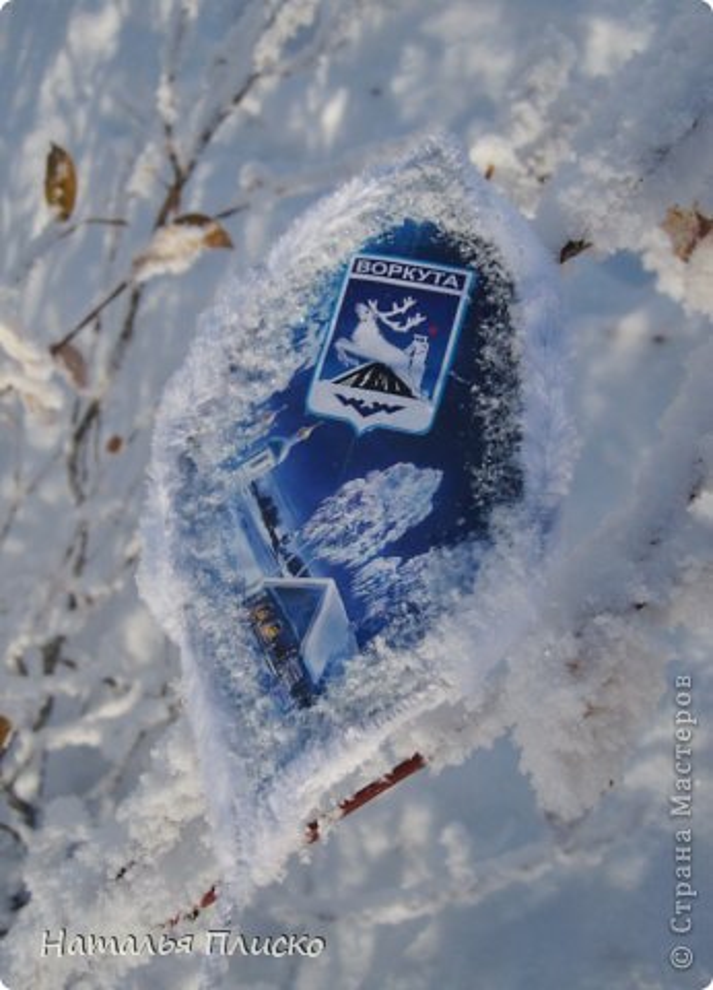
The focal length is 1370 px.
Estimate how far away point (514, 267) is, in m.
0.302
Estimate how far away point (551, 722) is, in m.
0.282
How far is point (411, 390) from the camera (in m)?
0.298
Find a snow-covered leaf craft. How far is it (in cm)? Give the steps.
Location: (357, 496)
Opposite edges: (246, 898), (450, 143)
Apparent span = √((450 − 246)² + (898 − 143)²) = 782 px
Actual span ≈ 17.0 cm
Distance from the camera = focal length × actual span ÷ apparent span = 1370 × 17.0 ÷ 782 = 29.8 cm
